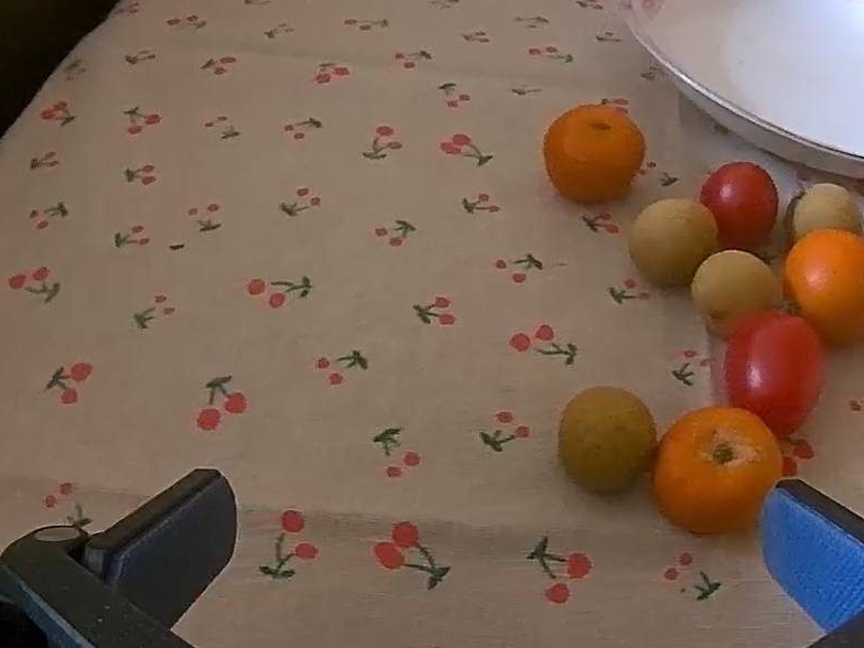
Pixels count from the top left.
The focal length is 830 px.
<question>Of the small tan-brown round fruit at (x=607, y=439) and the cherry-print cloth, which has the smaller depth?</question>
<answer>small tan-brown round fruit</answer>
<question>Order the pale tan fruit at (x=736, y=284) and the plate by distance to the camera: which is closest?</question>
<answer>pale tan fruit</answer>
